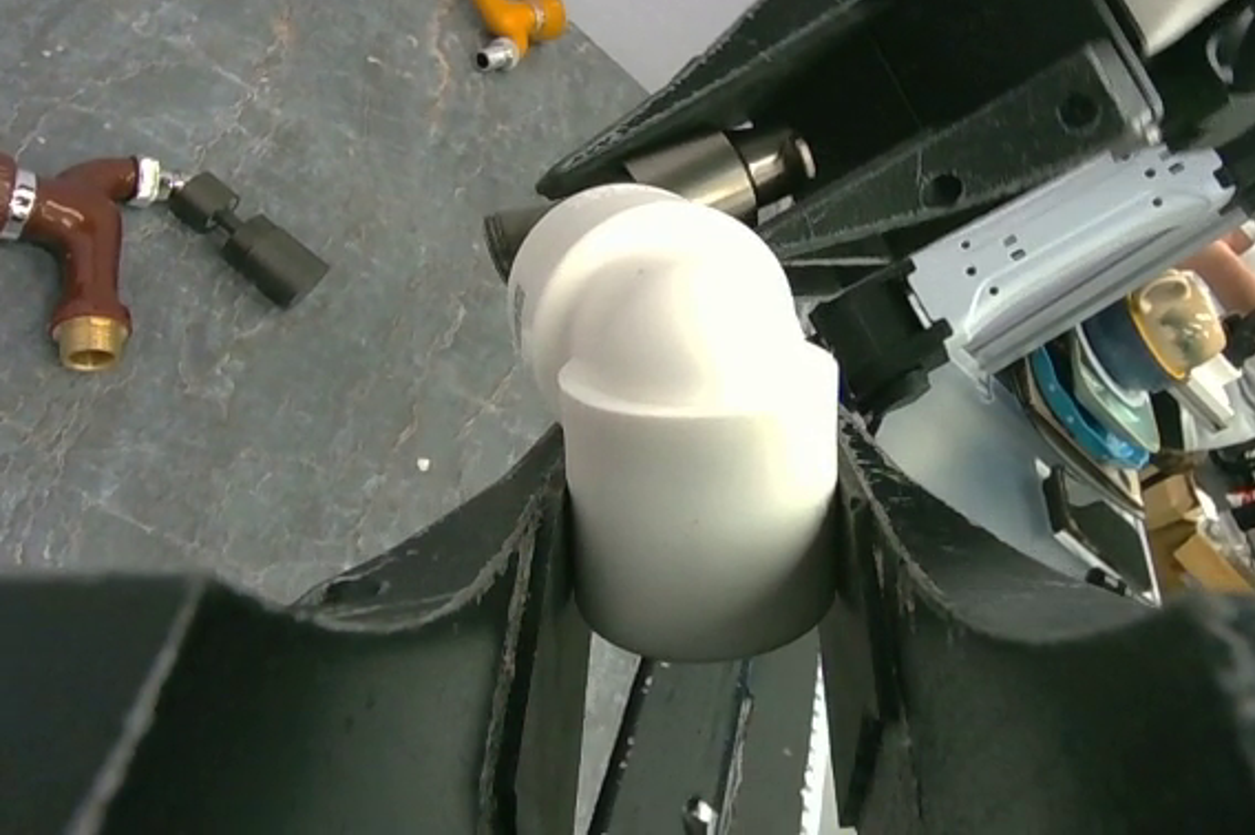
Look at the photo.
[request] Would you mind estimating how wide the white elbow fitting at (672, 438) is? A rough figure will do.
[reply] Probably around 3 cm.
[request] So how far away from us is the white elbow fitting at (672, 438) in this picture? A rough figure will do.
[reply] The camera is 10 cm from the white elbow fitting at (672, 438).
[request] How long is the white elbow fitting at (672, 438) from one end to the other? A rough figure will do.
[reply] My estimate is 7 cm.
